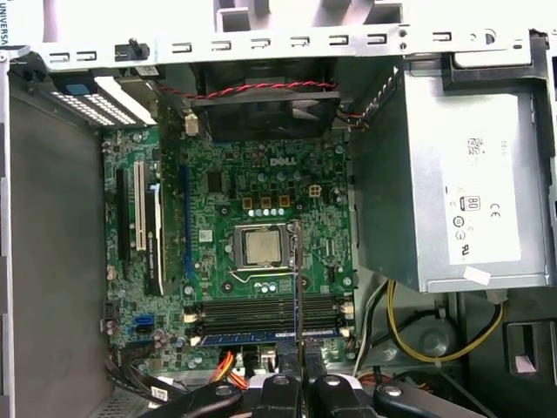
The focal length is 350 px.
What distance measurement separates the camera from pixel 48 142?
26.9cm

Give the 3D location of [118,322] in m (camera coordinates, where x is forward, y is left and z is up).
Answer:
(0.335, 0.154, -0.107)

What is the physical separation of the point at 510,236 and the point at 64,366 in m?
0.334

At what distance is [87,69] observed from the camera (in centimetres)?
19.4

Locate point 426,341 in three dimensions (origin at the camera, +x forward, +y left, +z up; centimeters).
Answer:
(34.9, -15.3, -13.1)

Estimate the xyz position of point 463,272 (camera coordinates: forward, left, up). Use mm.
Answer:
(202, -110, -35)

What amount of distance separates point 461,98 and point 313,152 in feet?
0.518

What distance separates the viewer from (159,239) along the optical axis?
0.891 feet

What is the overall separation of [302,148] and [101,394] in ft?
0.997

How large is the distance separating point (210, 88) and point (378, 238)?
0.171 m

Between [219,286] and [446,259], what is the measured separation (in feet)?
0.698

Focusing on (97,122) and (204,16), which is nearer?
(97,122)

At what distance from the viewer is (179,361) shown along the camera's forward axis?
33.5 centimetres

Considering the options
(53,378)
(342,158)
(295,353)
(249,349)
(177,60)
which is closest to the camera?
(295,353)

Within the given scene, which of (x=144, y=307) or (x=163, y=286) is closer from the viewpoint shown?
(x=163, y=286)

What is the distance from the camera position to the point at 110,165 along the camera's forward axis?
0.345 meters

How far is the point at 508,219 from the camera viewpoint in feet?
0.667

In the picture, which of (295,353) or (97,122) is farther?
(97,122)

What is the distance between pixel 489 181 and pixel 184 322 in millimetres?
284

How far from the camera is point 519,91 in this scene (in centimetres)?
20.7

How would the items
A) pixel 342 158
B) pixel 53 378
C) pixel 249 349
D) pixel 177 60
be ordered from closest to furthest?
pixel 177 60 < pixel 53 378 < pixel 249 349 < pixel 342 158

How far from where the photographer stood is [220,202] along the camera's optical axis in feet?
1.130

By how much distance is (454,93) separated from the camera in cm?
20.7
